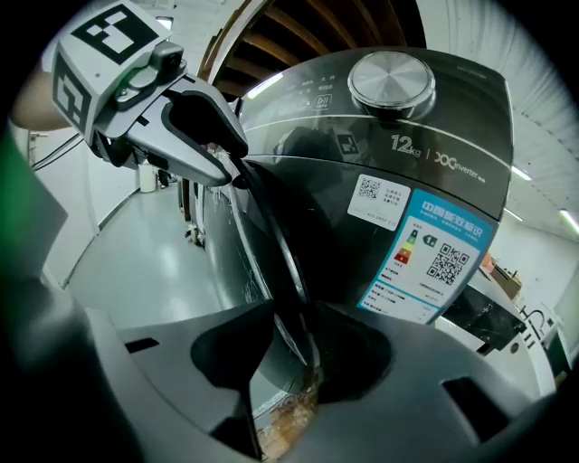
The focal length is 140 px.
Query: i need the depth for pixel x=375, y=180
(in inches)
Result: 3.5 in.
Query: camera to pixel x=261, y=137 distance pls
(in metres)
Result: 0.167 m.
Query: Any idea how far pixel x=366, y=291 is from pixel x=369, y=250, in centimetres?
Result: 3.8 cm.
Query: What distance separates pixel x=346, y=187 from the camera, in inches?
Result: 4.1 in.
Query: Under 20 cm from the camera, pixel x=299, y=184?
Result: Yes.
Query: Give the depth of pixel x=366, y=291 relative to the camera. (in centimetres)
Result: 10.6 cm.
